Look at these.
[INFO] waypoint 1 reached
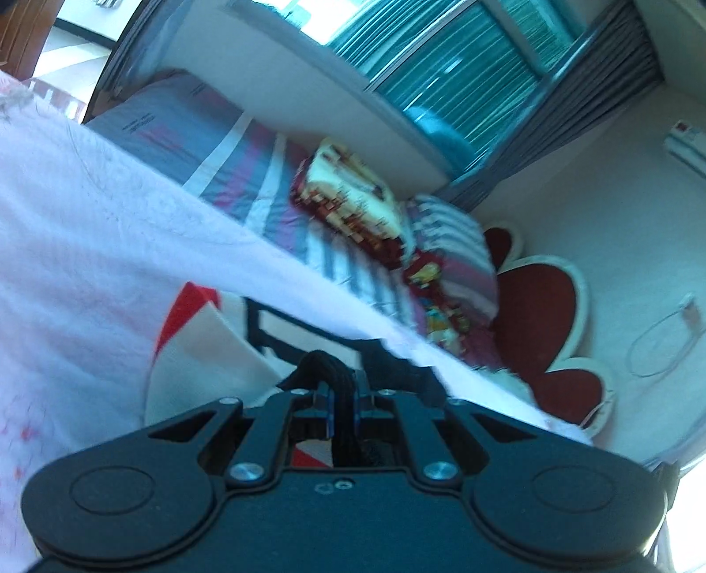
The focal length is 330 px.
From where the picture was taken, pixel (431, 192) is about 174.9 cm away.
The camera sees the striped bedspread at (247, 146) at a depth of 108.0 cm.
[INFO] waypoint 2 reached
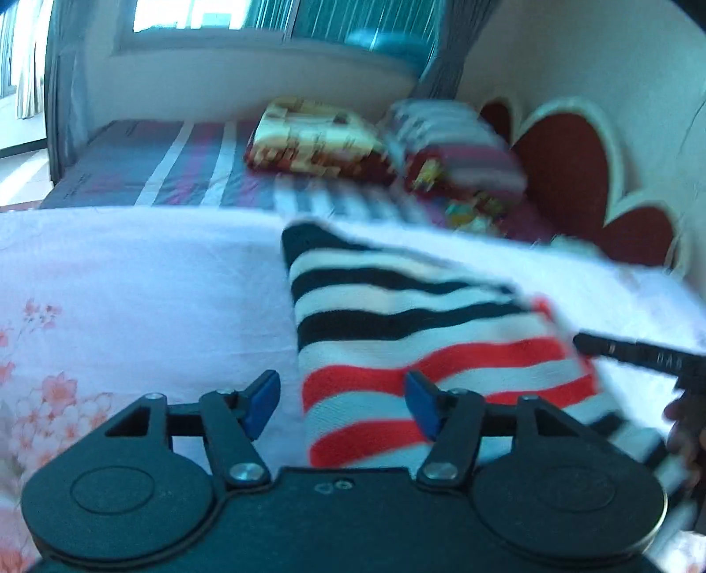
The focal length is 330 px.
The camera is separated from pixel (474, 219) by 101.5 cm.
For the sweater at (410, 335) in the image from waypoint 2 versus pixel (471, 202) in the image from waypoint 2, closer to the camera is the sweater at (410, 335) in the image from waypoint 2.
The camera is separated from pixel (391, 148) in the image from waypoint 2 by 125.2 cm.
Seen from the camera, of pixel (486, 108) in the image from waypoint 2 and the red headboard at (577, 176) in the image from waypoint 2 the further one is pixel (486, 108) in the image from waypoint 2.
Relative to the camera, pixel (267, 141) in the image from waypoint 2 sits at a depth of 90.7 cm.
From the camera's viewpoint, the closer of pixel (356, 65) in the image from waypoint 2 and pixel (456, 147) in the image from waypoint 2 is pixel (456, 147) in the image from waypoint 2.
